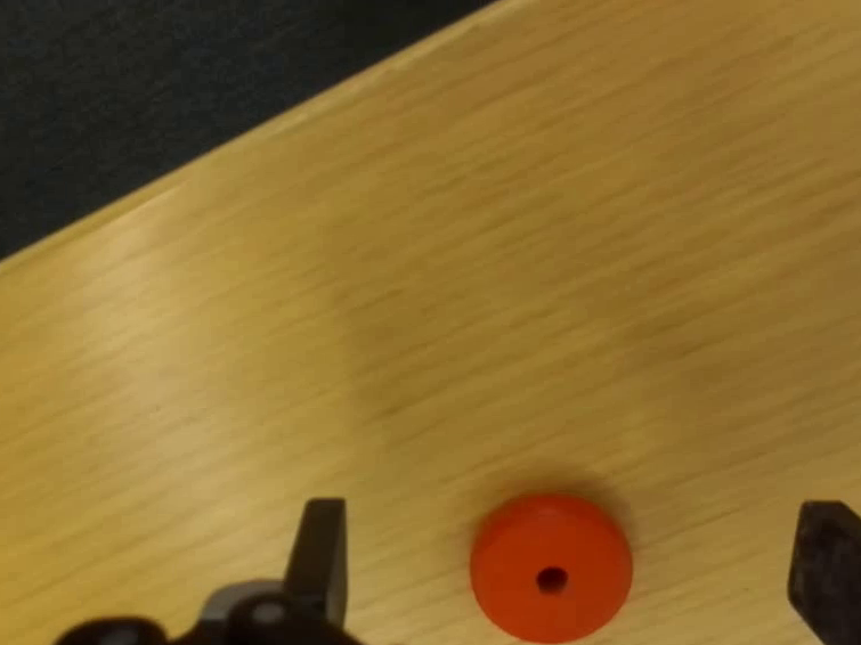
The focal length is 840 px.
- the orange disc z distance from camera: 18.6 cm
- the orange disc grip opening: 3.6 cm
